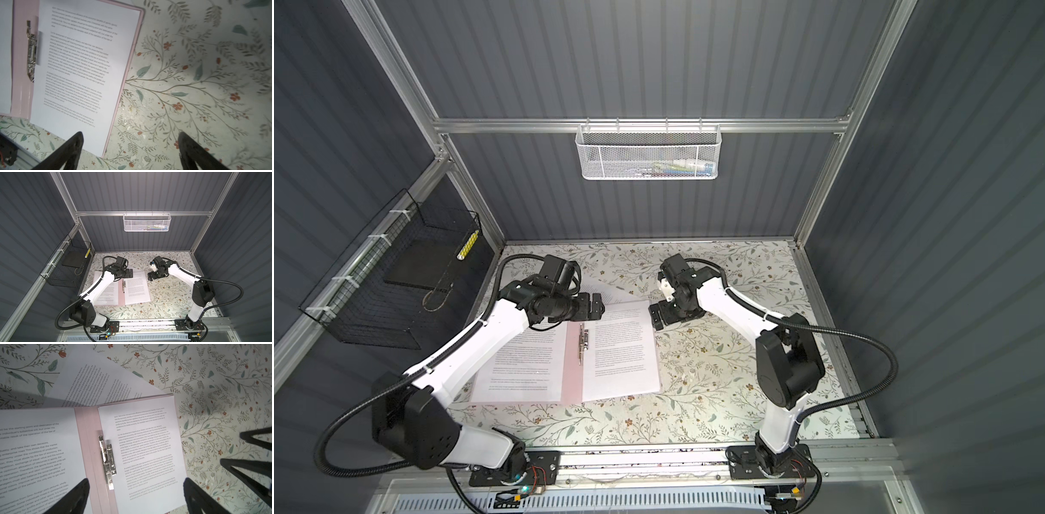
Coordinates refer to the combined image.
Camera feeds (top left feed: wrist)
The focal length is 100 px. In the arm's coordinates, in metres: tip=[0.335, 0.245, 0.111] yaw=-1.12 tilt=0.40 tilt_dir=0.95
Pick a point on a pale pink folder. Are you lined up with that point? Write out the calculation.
Pale pink folder: at (22, 95)
Going straight down, the gripper lands at: (140, 103)
Gap right in the image ≈ -0.315 m
Gap up in the image ≈ -0.001 m
Image right, in the arm's axes = (cos(yaw), sin(yaw)) = (cos(-1.12), sin(-1.12)) = (0.436, -0.900)
Image up, in the arm's axes = (-sin(yaw), cos(yaw)) = (0.900, 0.436)
Move = gap right × image right + gap up × image up = -0.315 × (0.436, -0.900) + (-0.001) × (0.900, 0.436) = (-0.138, 0.283) m
New position = tip + move = (0.335, 0.245) + (-0.138, 0.283) = (0.197, 0.528) m
Length of the move = √((-0.138)² + 0.283²) = 0.315 m
Lined up (within 0.02 m)? 0.315 ≥ 0.02, so no
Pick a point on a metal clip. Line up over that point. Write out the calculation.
Metal clip: at (31, 51)
Going straight down, the gripper lands at: (140, 103)
Gap right in the image ≈ -0.257 m
Gap up in the image ≈ 0.103 m
Image right, in the arm's axes = (cos(yaw), sin(yaw)) = (cos(-1.12), sin(-1.12)) = (0.436, -0.900)
Image up, in the arm's axes = (-sin(yaw), cos(yaw)) = (0.900, 0.436)
Move = gap right × image right + gap up × image up = -0.257 × (0.436, -0.900) + 0.103 × (0.900, 0.436) = (-0.019, 0.276) m
New position = tip + move = (0.335, 0.245) + (-0.019, 0.276) = (0.316, 0.521) m
Length of the move = √((-0.019)² + 0.276²) = 0.277 m
Lined up before the move (within 0.02 m)? 0.277 ≥ 0.02, so no
